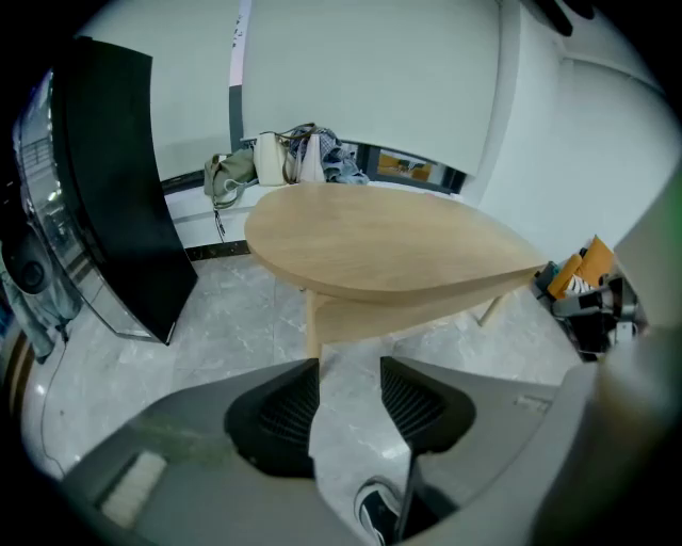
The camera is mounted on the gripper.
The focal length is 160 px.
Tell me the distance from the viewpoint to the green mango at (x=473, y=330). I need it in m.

not in this picture

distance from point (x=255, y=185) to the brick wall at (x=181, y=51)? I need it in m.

not in the image

